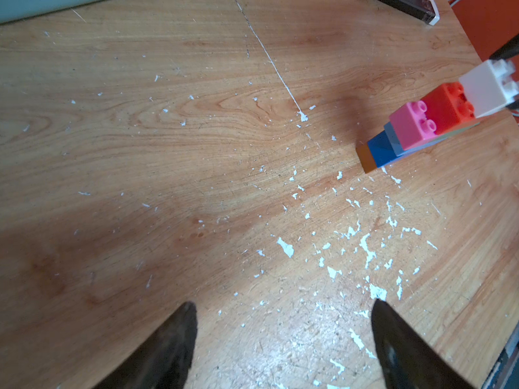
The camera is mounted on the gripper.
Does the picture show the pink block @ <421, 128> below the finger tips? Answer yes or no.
No

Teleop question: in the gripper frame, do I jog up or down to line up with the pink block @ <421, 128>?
Up

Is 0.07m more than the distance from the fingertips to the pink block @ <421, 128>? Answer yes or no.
No

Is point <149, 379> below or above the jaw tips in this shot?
Below

